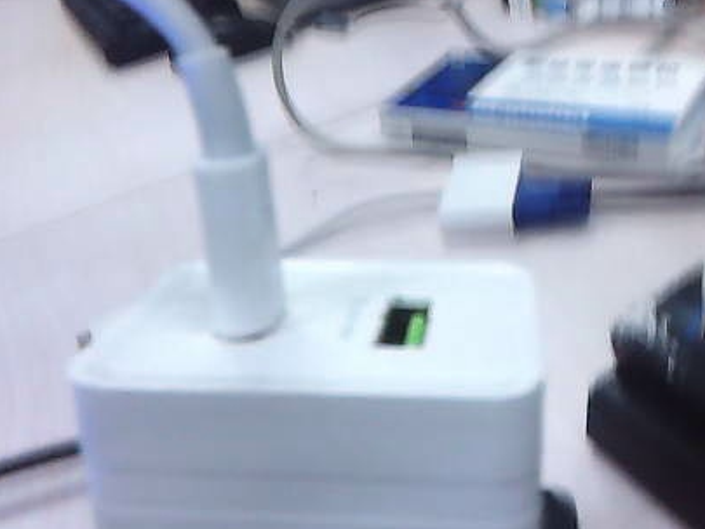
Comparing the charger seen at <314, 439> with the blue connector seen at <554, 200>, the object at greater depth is the blue connector.
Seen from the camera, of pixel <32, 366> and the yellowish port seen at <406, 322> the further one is pixel <32, 366>.
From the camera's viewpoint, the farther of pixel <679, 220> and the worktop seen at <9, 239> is the worktop seen at <9, 239>.
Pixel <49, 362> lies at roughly 40.1 cm from the camera.
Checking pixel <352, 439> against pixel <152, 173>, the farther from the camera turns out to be pixel <152, 173>.
